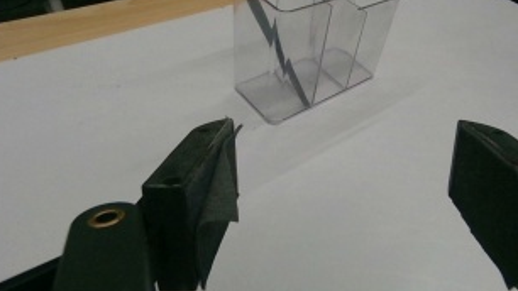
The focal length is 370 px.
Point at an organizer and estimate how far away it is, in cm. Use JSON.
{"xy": [314, 12], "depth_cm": 24.1}
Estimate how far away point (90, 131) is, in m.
0.27
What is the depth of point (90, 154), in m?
0.25
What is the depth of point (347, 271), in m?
0.22
